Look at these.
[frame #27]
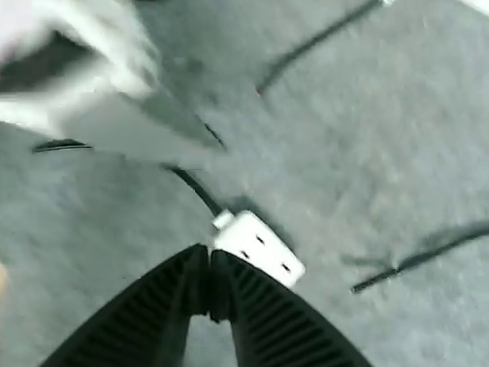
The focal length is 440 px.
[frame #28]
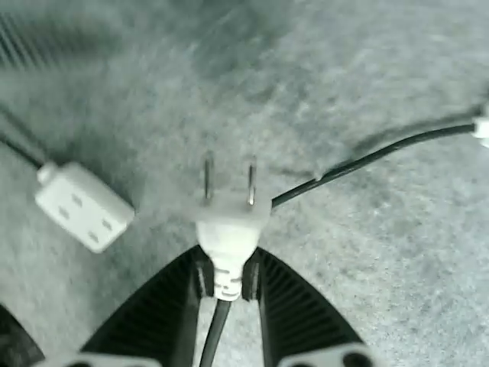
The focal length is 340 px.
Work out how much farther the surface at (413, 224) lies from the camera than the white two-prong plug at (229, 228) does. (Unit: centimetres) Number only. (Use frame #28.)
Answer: 12.5
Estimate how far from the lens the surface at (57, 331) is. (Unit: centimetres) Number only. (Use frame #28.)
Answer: 25.6
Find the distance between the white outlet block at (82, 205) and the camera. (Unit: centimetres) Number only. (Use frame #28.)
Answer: 19.9
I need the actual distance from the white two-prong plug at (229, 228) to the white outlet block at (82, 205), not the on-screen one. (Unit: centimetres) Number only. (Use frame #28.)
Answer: 13.1
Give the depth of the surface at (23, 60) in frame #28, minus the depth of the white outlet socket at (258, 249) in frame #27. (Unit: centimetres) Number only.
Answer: -5.9
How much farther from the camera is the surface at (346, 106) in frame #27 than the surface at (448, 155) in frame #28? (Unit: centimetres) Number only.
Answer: 6.8
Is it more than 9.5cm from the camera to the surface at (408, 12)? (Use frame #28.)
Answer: Yes
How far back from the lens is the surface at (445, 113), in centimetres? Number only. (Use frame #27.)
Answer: 29.1
